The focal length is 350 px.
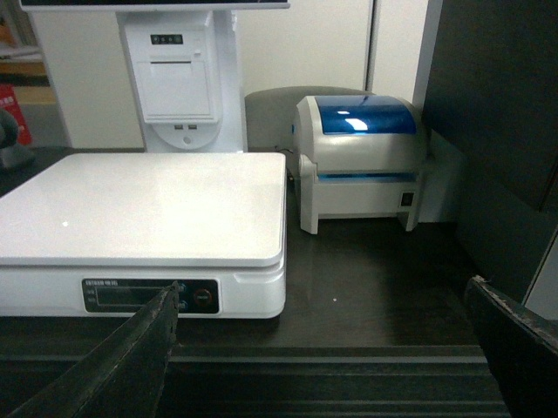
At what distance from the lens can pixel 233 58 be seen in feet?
1.889

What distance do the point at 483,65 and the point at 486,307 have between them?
316mm

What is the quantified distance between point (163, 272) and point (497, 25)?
371mm

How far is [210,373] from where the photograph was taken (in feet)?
1.188

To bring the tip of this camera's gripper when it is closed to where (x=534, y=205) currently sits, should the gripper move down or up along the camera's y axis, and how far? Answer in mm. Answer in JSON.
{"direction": "up", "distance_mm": 32}

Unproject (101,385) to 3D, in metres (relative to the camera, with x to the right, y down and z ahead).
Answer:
(-0.035, 0.032, 0.067)

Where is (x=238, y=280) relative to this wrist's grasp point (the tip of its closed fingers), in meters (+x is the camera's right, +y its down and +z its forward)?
(-0.054, 0.038, 0.236)

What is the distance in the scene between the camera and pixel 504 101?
29.5 centimetres

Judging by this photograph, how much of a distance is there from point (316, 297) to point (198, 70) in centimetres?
38.6

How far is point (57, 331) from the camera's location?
362 millimetres

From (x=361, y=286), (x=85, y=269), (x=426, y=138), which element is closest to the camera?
(x=85, y=269)

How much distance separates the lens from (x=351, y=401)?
38.9 cm

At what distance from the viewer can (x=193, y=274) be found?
0.333 m

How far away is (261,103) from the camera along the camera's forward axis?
103.5 cm

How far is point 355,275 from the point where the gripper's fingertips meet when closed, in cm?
35.7

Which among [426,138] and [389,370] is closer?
[389,370]

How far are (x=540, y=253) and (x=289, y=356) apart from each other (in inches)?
10.11

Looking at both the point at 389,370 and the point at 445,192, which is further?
the point at 445,192

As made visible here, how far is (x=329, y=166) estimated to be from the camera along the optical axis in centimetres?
46.7

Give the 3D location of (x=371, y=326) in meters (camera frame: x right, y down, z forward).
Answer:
(0.092, 0.117, 0.373)

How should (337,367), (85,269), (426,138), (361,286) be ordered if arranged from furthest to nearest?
(426,138) → (361,286) → (337,367) → (85,269)

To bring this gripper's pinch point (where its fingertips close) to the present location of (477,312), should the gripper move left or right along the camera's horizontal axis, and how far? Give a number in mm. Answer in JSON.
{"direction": "right", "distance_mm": 42}

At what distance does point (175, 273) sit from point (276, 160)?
267 mm

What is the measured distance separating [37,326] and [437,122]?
505 mm

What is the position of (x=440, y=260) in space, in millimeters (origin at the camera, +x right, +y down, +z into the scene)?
(208, 59, 472)

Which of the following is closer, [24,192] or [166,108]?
[24,192]

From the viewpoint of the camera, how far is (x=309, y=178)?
478 mm
